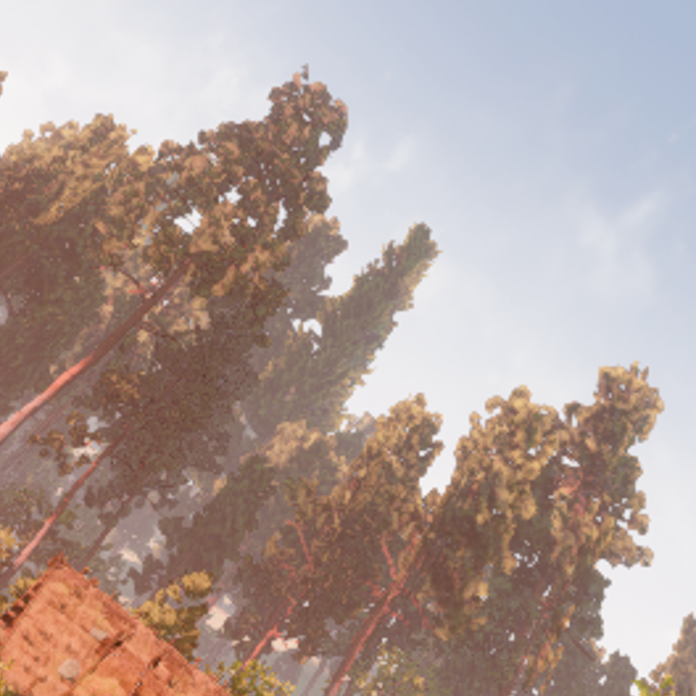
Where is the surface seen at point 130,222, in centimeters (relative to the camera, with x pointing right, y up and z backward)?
(-1961, 1238, -7863)

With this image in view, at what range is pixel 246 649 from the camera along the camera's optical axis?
8447 cm

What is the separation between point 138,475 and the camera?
81.3 m

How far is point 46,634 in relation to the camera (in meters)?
45.0

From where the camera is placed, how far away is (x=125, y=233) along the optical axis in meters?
76.7

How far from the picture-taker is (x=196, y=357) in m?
80.4

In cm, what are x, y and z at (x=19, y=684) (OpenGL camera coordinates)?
(-1411, -1382, -4292)

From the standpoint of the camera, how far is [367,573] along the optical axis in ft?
281

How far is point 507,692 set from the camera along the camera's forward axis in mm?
88207

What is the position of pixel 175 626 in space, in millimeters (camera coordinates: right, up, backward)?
(-10158, -15884, -58168)

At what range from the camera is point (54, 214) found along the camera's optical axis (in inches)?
3153

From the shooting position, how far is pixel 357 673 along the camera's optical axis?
8633 cm
